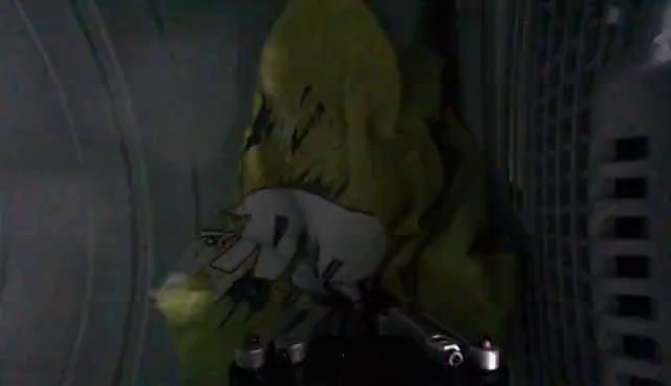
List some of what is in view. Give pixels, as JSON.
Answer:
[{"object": "clothes", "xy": [346, 198]}]

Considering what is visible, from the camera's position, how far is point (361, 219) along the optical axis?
0.19 metres
